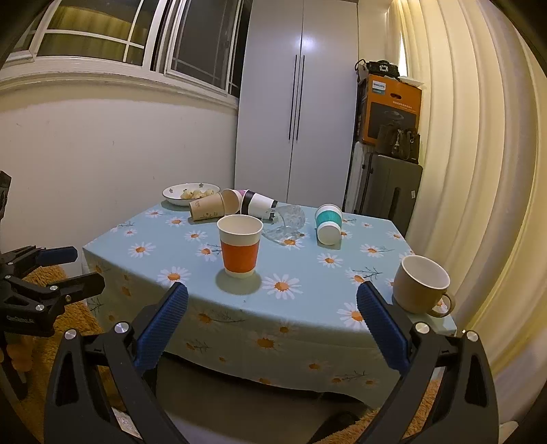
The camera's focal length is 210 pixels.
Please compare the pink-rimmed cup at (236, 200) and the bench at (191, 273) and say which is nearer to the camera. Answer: The bench
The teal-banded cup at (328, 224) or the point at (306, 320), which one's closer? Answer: The point at (306, 320)
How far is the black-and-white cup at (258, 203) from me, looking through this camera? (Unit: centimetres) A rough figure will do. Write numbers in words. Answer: Fifty-seven centimetres
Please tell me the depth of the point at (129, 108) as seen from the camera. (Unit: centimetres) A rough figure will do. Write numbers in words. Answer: Sixty-three centimetres
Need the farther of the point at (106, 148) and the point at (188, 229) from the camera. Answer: The point at (106, 148)
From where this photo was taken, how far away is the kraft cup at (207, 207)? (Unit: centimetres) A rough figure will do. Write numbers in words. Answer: Fifty-three centimetres
